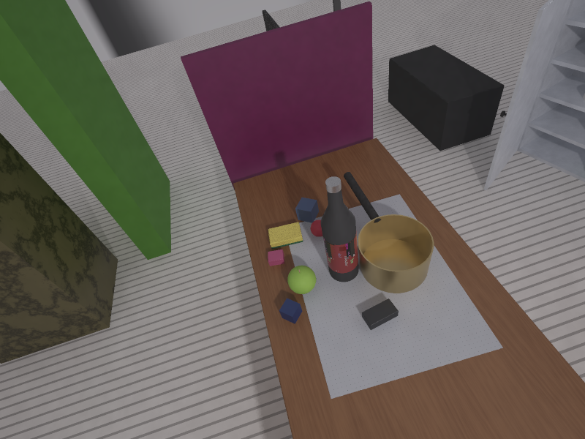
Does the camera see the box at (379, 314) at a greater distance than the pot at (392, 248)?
no
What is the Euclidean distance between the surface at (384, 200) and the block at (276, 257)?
37.1 cm
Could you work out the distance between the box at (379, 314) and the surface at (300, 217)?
37.8 cm
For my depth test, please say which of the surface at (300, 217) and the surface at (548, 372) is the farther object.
the surface at (300, 217)
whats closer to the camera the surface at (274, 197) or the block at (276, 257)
the block at (276, 257)
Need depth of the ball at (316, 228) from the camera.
93.5 cm
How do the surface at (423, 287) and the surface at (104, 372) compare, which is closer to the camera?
the surface at (423, 287)
